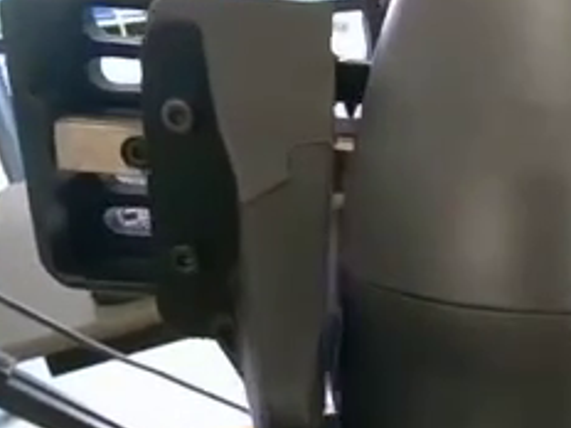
Based on this photo, what's the distance between the spot at (340, 318) and the spot at (183, 409) (mm)? Return JSON.
Answer:
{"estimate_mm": 778}
Check whether the distance from the camera to the spot at (52, 202) is below 70 millimetres. Return JSON.
Answer:
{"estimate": false}
Give me the depth of the dark grey oval toiletry at (542, 229). I need it in mm. Return JSON.
Answer:
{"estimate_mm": 67}
Which one's nearer, the spot at (183, 409) or the spot at (360, 421)? Return JSON.
Answer:
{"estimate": "spot at (360, 421)"}
Has the spot at (99, 158) got more than 300 millimetres of space between it and the camera? Return JSON.
Answer:
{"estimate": false}
Next, the distance between the spot at (99, 158) and the dark grey oval toiletry at (542, 229). I need it in mm. Return JSON.
Answer:
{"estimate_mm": 104}
